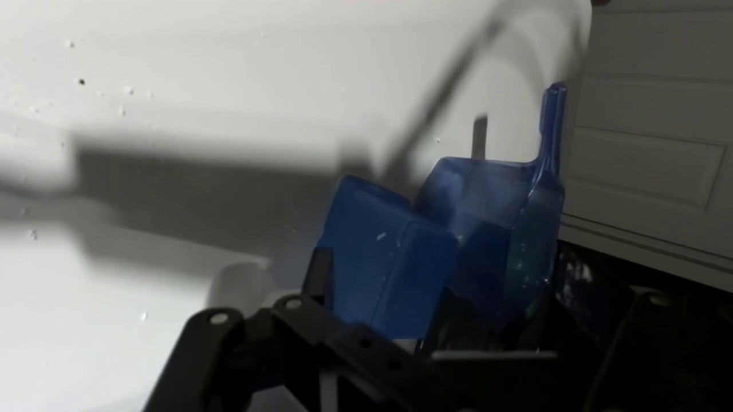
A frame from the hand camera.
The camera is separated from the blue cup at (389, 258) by 18.4 cm.
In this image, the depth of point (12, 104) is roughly 11.2 cm.
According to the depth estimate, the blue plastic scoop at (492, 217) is 23.0 cm from the camera.
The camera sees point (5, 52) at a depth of 10.9 cm.
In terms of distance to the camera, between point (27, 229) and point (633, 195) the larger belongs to point (633, 195).
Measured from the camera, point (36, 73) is 11.4 cm away.
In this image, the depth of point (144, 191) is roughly 14.2 cm.
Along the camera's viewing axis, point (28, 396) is 13.3 cm out.
